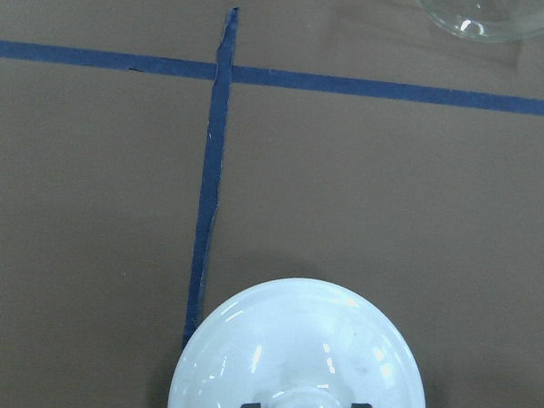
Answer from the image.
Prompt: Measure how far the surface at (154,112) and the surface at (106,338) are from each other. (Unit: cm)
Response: About 11.6 centimetres

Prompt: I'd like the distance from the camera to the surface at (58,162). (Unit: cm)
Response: About 21.8 centimetres

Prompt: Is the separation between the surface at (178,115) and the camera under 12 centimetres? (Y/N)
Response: N

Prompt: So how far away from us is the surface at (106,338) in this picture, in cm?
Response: About 20.4 centimetres

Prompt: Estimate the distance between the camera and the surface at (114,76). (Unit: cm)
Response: About 22.7 centimetres

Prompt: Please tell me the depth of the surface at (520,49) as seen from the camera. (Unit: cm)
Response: About 24.6 centimetres

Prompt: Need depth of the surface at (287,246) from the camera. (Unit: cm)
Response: About 21.6 centimetres

